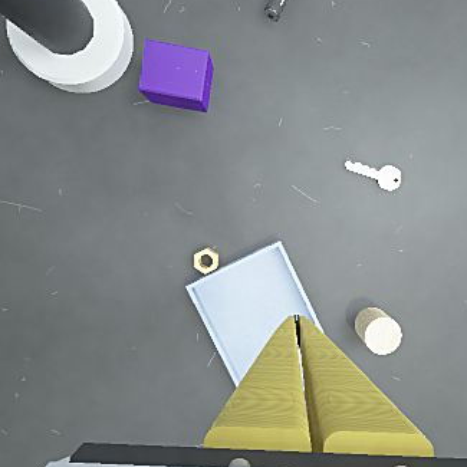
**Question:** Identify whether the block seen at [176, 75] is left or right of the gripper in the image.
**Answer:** Looks like left.

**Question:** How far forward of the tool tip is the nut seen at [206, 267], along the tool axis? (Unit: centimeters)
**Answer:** The nut seen at [206, 267]: 7.8 centimeters.

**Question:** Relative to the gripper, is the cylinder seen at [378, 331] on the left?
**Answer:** No.

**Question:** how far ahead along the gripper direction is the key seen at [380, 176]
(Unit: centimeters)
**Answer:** About 9.6 centimeters along the axis.

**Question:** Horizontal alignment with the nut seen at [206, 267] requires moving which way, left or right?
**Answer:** From what I can see, left.

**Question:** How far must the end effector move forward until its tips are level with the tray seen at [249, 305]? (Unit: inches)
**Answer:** That'd be 3.5 inches.

